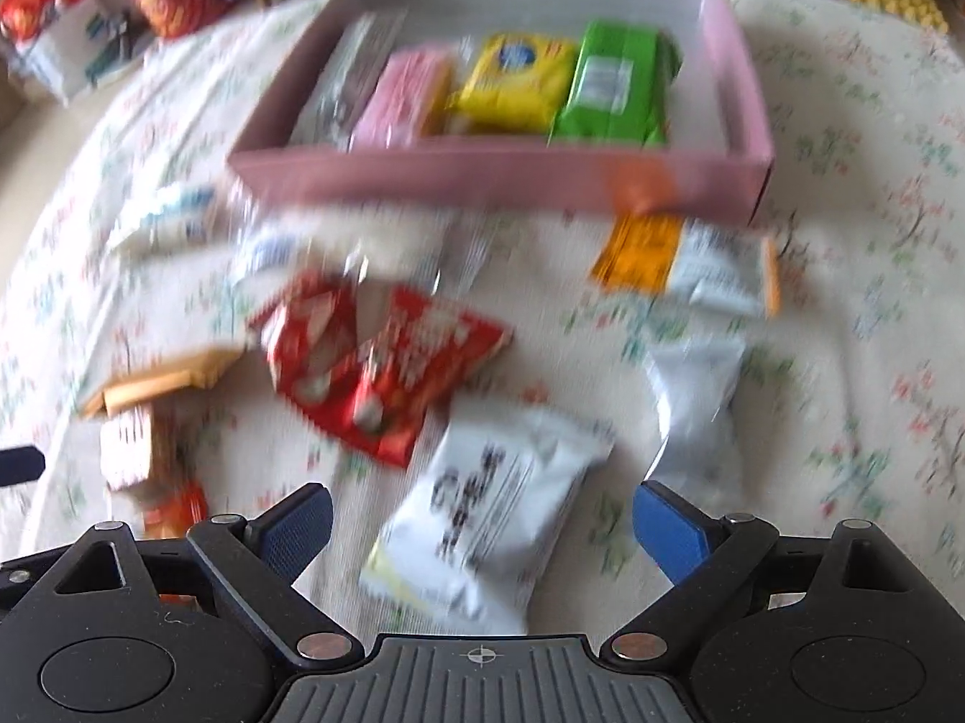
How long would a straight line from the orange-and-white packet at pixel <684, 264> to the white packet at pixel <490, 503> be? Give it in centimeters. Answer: 11.4 cm.
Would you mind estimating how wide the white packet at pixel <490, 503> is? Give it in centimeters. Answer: 5.1 cm.
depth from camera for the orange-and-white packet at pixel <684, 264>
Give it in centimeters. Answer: 19.4 cm.
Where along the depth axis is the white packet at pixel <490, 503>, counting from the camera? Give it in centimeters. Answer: 17.1 cm.
